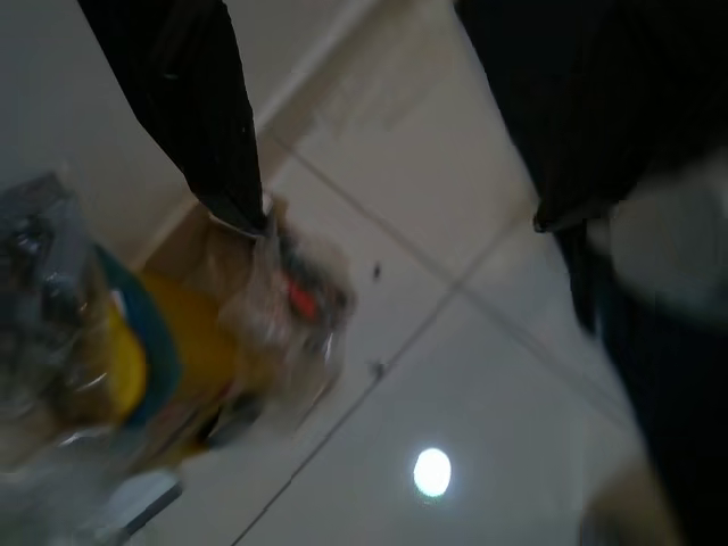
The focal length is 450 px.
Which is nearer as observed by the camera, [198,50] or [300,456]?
[198,50]

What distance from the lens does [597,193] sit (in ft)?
0.29

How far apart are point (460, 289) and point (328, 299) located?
18.9 cm

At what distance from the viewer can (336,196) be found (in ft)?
2.28

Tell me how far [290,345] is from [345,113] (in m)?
0.38

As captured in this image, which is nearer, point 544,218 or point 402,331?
point 544,218

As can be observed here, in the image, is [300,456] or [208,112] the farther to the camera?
[300,456]

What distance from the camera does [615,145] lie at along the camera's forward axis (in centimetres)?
7.9

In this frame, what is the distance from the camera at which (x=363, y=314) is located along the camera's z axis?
2.128 ft

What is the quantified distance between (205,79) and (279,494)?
26.52 inches

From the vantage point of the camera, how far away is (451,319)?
618mm

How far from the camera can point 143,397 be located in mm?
358

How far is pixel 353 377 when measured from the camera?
2.126ft

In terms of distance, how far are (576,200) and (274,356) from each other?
0.55 m

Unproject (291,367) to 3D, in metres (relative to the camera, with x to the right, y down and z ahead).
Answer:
(-0.103, 0.126, 0.639)

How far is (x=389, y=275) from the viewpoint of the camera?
2.143 feet

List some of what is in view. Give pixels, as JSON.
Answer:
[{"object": "plastic-wrapped yellow package", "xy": [149, 353]}]

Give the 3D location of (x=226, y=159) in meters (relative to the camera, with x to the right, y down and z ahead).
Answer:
(-0.026, -0.023, 0.086)
